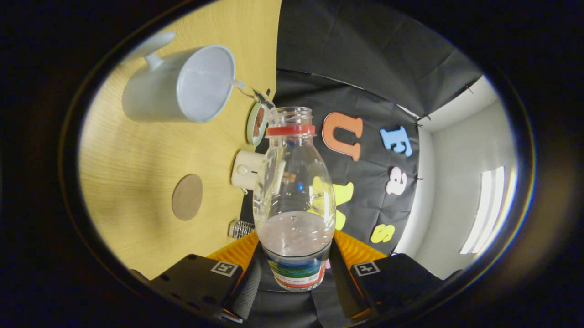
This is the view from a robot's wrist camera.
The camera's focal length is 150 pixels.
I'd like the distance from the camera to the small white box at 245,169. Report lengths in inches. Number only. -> 17.1
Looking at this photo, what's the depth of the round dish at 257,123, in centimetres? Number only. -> 50.5
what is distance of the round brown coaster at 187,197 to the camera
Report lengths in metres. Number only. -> 0.239
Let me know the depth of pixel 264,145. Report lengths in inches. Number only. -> 29.7
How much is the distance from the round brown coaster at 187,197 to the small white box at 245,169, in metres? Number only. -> 0.215
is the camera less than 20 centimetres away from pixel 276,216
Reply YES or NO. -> YES
